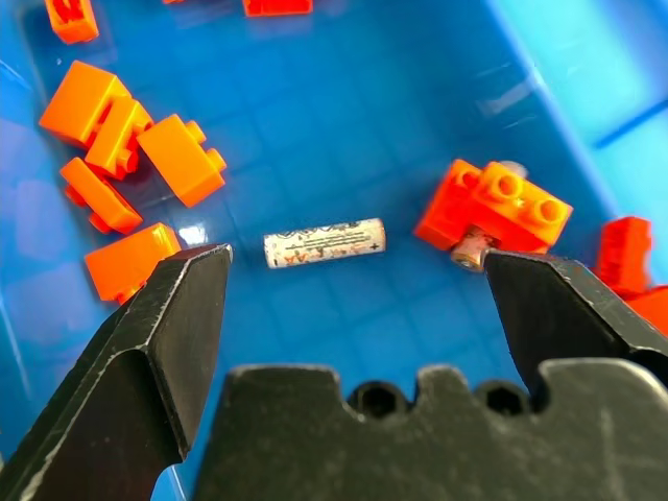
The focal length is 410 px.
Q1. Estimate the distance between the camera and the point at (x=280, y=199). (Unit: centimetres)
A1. 17.8cm.

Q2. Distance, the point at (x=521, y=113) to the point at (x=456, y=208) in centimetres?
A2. 6.9cm.

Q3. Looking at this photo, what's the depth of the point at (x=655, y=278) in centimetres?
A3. 17.1cm.

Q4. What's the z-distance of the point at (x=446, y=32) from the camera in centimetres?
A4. 19.9cm.

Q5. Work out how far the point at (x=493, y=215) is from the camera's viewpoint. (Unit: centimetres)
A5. 14.4cm.

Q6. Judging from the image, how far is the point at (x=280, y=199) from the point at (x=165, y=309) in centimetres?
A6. 11.8cm.

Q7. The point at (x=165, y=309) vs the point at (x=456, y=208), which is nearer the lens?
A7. The point at (x=165, y=309).

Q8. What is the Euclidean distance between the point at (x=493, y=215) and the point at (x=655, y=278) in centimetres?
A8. 8.8cm.

